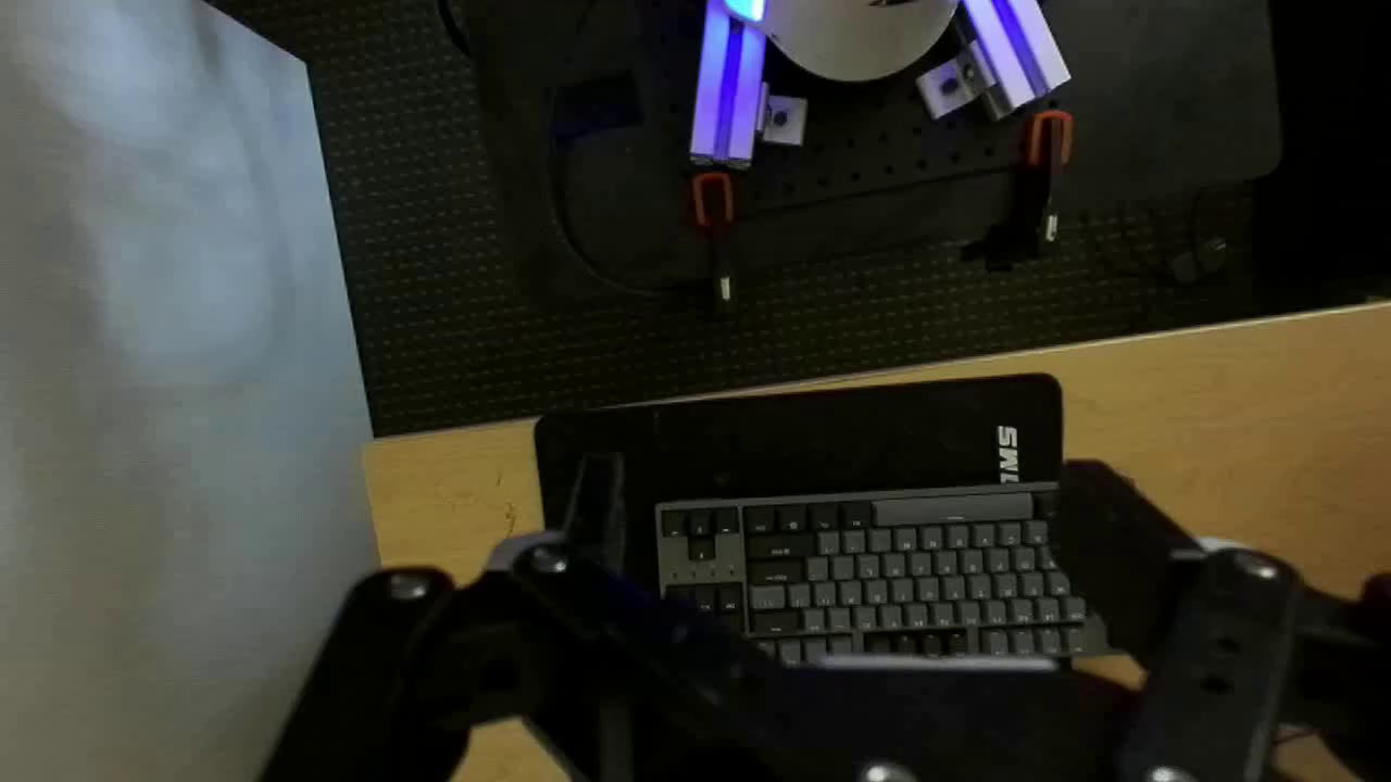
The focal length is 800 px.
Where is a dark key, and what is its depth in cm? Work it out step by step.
Location: (779, 571)
Endpoints: (749, 573), (802, 570)
Size in the image = sqrt((802 - 749)^2 + (573 - 570)^2) = 53 px
Actual size ≈ 4.1 cm
Depth = focal length * actual size / size in the image = 800 * 4.1 / 53 = 61.9 cm
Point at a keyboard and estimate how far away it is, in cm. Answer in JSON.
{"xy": [876, 571], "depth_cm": 60.4}
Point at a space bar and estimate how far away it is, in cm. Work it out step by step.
Location: (968, 506)
Endpoints: (876, 513), (1032, 505)
Size in the image = sqrt((1032 - 876)^2 + (513 - 505)^2) = 156 px
Actual size ≈ 11.6 cm
Depth = focal length * actual size / size in the image = 800 * 11.6 / 156 = 59.5 cm
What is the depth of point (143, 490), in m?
0.89
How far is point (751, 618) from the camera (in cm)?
61.1
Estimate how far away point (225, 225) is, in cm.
113.3
